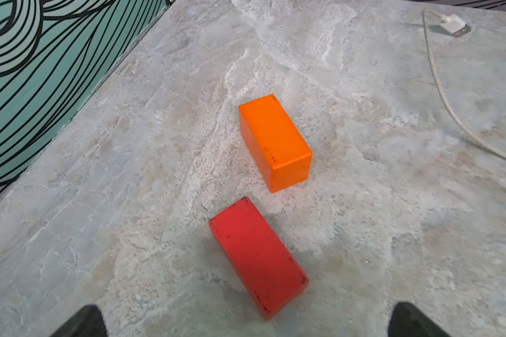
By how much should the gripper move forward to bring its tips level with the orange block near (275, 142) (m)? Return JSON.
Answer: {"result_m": 0.112}
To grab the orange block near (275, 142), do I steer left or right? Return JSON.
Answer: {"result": "right"}
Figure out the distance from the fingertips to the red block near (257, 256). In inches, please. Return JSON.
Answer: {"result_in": 2.8}
